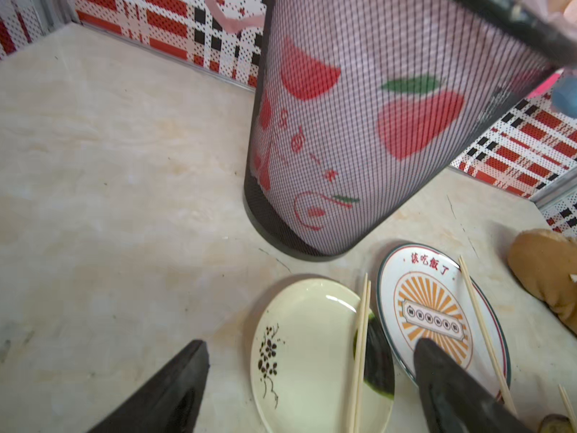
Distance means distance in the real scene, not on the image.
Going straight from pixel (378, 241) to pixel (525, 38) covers 29.2 centimetres.
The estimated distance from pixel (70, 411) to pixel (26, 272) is 11.4 centimetres.
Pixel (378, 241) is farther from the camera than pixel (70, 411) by 18.0 centimetres.
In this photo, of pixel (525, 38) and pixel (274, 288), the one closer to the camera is pixel (525, 38).
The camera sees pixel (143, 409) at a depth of 6.8 centimetres.
